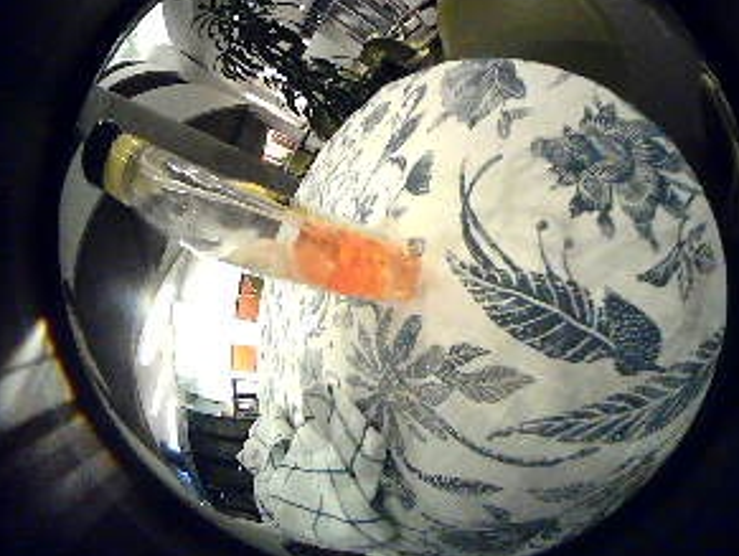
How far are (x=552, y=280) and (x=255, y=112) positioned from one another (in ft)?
19.329

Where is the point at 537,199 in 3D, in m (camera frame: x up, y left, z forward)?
(0.032, -0.075, 0.060)

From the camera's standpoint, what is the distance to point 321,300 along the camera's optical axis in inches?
8.99

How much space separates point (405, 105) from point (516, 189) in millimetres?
196

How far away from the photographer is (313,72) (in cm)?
87.1

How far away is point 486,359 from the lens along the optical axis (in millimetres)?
75

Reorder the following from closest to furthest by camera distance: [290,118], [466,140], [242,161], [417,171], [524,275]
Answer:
[524,275]
[466,140]
[417,171]
[242,161]
[290,118]

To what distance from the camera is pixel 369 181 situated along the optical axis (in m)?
0.192

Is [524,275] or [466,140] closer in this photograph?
[524,275]

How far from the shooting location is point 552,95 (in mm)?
42

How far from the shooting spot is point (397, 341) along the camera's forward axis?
12.2cm

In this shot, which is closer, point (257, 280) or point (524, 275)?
point (524, 275)

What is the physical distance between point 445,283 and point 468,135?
0.332ft

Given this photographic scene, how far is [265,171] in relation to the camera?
1.400 metres

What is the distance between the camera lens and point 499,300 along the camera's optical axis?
0.242 feet

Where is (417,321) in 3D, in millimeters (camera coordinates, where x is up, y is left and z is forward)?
(-26, -27, 111)

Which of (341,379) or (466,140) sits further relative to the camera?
(341,379)

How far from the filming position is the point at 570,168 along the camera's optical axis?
1.78 inches

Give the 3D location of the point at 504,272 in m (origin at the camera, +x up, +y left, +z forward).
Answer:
(0.000, -0.060, 0.073)

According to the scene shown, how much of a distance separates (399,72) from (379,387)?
3.384 m

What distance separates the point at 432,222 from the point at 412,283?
41 millimetres

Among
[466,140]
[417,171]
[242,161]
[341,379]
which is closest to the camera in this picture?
[466,140]

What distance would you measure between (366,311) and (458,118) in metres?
0.169
